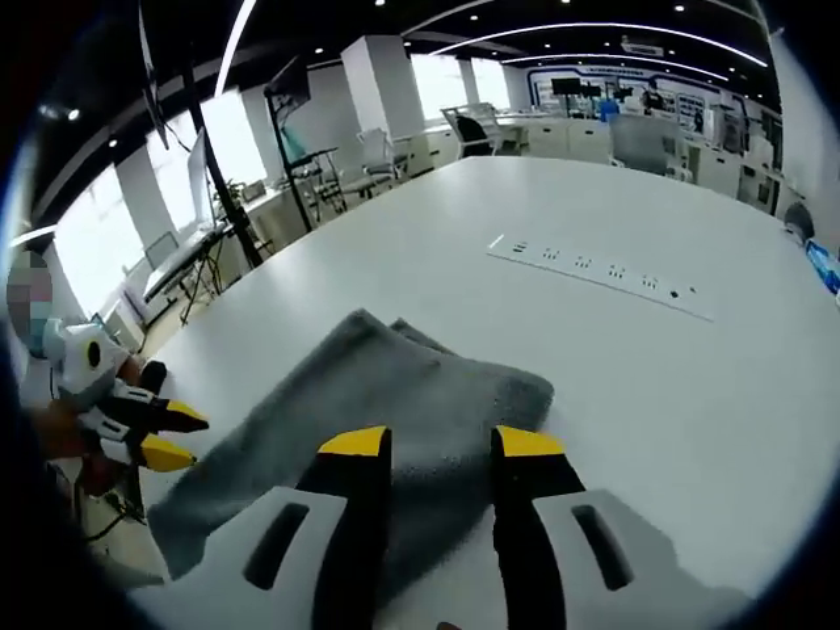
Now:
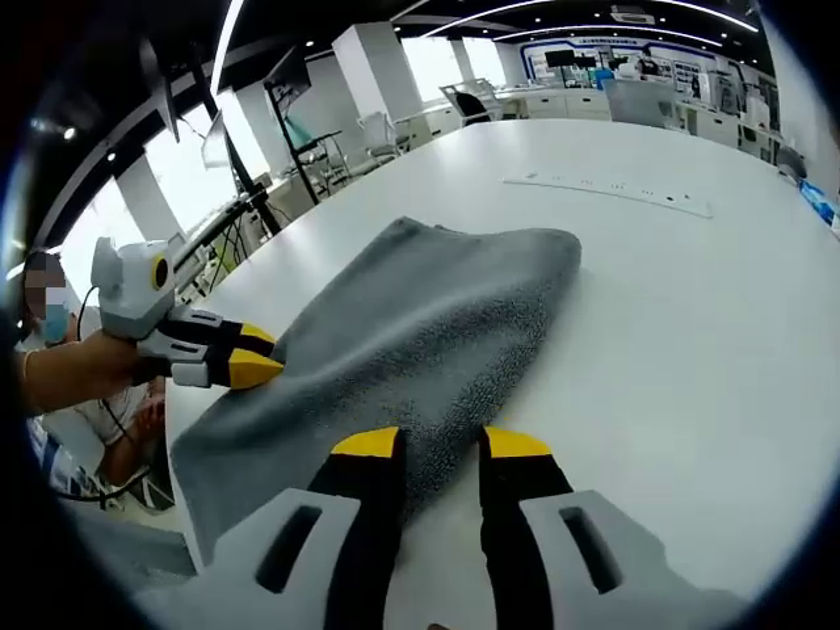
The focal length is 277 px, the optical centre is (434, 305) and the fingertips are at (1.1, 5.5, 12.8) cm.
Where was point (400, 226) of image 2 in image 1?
[358, 323]
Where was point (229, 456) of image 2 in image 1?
[193, 538]
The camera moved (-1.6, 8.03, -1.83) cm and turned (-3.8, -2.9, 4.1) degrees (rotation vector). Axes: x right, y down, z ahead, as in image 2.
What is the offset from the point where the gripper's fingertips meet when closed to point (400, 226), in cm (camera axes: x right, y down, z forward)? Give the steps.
Same point in image 1: (358, 323)
Lens distortion: small
Without the rotation = (358, 323) rotated by (3.8, 2.9, -4.1) degrees = (374, 309)
Disparity in y = 309 − 226 = 83 px
Pixels from centre = 309 − 305 = 4 px
Depth = (focal length × move down − pixels from centre × move ahead) / disparity = (277 × 8.03 − 4 × (-1.83)) / 83 = (2224.31 − (-7.32)) / 83 = 2231.63 / 83 = 26.9 cm
Right of the camera ≈ -3.4 cm
Down from the camera ≈ -7.9 cm
From the fingertips = (right, down, depth) − fingertips = (-3.4, -7.9, 26.9) − (1.1, 5.5, 12.8) = (-4.5, -13.4, 14.1) cm
Between the fingers? no
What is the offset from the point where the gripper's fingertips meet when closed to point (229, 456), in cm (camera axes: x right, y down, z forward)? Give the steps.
Same point in image 1: (193, 538)
Lens distortion: too large to triangulate
Depth ≈ 13.4 cm
Right of the camera ≈ -14.7 cm
Down from the camera ≈ 10.8 cm
From the fingertips = (right, down, depth) − fingertips = (-14.7, 10.8, 13.4) − (1.1, 5.5, 12.8) = (-15.8, 5.3, 0.6) cm
Between the fingers? no
